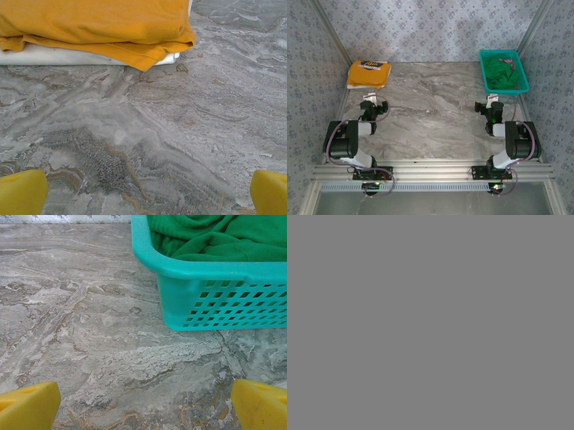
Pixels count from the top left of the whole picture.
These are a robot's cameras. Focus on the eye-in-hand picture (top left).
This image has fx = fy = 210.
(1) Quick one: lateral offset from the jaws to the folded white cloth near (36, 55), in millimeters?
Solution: 129 to the left
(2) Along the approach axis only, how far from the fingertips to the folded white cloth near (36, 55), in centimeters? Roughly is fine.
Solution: 17
